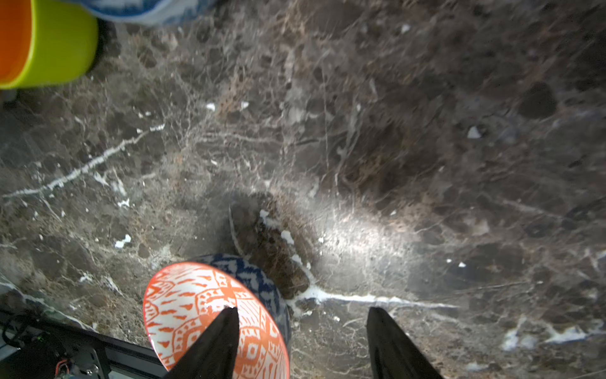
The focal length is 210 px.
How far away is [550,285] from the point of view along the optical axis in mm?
129

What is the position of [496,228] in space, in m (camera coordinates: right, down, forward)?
(0.121, 0.019, 0.130)

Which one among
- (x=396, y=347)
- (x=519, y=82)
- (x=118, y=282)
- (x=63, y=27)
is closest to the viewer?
(x=396, y=347)

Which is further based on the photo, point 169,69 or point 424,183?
point 169,69

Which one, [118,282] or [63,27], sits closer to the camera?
[63,27]

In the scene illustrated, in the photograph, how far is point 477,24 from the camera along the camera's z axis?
11.1cm

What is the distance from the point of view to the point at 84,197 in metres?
0.235

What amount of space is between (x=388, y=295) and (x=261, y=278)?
9.6 cm

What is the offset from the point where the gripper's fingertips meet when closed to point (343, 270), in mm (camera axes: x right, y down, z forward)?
(34, 4, 71)

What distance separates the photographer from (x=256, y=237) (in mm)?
182

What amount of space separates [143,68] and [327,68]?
0.152 m

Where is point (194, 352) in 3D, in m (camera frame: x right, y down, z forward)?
(-0.033, 0.047, 0.067)

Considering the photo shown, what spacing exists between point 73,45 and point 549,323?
0.366m

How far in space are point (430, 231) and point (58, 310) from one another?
491 mm

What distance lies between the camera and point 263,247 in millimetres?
182

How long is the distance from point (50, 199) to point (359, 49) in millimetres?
368

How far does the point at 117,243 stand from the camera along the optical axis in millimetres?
237

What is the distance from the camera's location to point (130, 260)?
0.237 metres

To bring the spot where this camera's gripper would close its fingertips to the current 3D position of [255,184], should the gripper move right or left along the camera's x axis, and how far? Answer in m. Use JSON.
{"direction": "left", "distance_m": 0.037}

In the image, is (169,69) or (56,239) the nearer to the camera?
(169,69)

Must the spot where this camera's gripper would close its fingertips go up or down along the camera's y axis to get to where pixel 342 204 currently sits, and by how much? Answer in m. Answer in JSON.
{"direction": "up", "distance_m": 0.044}

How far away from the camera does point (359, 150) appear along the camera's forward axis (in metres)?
0.142

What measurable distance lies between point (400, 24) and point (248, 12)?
0.097 metres

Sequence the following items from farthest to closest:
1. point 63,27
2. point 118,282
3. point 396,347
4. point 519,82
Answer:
1. point 118,282
2. point 63,27
3. point 519,82
4. point 396,347

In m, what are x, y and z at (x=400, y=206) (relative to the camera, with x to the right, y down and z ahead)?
(0.068, 0.007, 0.143)

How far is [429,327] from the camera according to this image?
0.516ft

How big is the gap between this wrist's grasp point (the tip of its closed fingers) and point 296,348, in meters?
0.132
